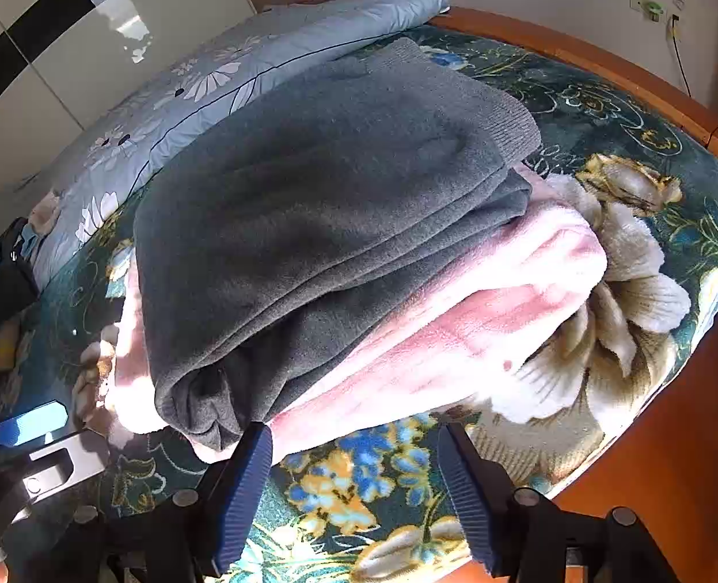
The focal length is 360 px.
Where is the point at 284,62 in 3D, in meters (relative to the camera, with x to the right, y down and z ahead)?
(-0.122, -0.396, 0.499)

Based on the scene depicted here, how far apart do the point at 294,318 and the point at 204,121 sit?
500mm

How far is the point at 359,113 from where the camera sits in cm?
18.0

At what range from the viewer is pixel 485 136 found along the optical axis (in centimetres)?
16.1

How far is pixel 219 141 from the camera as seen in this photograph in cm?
20.7

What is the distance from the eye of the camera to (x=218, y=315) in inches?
5.19

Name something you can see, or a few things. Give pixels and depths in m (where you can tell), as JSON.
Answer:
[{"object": "floral blanket", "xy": [642, 139]}, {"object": "pink garment", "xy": [447, 335], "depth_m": 0.198}, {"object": "blue quilt", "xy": [216, 82], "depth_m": 0.514}, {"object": "grey garment", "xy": [320, 220], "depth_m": 0.146}]

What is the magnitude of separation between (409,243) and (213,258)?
0.084 m

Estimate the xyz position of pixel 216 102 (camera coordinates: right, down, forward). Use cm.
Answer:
(-22.9, -31.9, 48.8)

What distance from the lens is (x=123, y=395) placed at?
0.558 ft

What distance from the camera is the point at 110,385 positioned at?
0.289m

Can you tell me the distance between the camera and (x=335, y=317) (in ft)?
0.550

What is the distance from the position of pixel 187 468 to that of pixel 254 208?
0.204m

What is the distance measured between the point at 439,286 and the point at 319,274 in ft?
0.224

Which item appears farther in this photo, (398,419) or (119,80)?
(119,80)

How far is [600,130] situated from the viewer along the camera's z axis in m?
0.289

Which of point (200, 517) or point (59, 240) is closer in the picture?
point (200, 517)

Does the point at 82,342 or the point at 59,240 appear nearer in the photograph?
the point at 82,342
